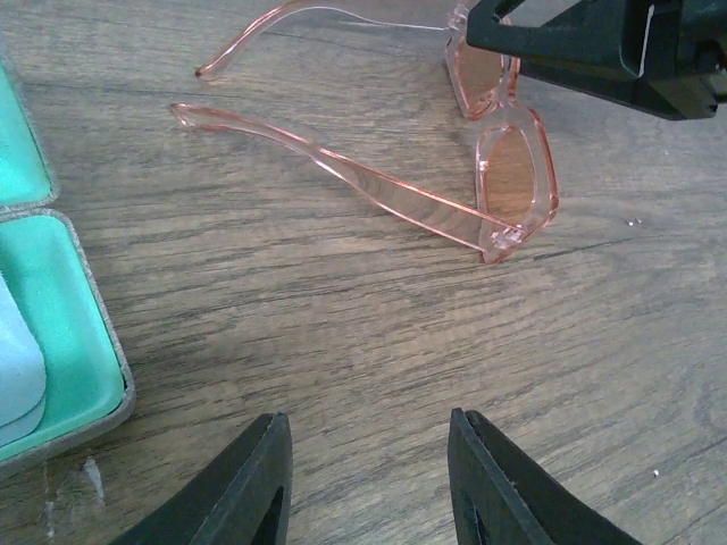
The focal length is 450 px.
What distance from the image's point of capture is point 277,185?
0.592 feet

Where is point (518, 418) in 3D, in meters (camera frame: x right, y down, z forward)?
(0.058, 0.055, 0.170)

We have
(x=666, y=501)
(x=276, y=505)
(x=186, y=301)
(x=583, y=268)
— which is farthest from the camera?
(x=583, y=268)

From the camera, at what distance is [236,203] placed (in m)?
0.170

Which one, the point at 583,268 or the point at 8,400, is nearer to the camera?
the point at 8,400

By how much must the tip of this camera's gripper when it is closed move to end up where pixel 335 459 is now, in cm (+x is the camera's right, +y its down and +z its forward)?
(-1.1, 2.4, 4.6)

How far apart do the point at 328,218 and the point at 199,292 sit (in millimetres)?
59

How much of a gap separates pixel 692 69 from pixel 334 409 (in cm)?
15.6

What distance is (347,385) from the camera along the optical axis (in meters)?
0.154

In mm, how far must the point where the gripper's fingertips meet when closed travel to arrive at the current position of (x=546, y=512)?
45

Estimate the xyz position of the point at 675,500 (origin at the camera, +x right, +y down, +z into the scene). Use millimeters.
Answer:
(124, 90, 178)

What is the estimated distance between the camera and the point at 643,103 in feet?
0.608

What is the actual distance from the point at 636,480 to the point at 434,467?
0.295ft

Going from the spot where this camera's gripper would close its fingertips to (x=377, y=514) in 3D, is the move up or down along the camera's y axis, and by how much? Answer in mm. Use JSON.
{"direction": "down", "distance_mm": 40}

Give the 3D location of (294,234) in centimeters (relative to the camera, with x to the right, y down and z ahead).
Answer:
(-2.8, -1.6, 17.3)

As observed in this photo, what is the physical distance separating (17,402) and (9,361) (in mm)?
12

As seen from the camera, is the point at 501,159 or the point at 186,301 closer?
the point at 186,301

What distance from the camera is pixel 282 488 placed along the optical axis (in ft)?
0.308

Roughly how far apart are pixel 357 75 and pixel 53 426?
197 mm

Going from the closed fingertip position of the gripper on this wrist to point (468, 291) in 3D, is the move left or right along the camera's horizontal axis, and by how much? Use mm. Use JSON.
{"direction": "right", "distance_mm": 42}

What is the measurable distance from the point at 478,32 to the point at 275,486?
188mm

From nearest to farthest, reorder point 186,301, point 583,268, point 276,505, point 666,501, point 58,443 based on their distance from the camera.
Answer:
point 276,505 → point 58,443 → point 186,301 → point 666,501 → point 583,268

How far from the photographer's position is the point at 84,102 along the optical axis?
0.549 ft

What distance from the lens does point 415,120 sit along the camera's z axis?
0.227 m

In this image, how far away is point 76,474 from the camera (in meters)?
0.117

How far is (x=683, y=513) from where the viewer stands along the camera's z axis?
17.6 cm
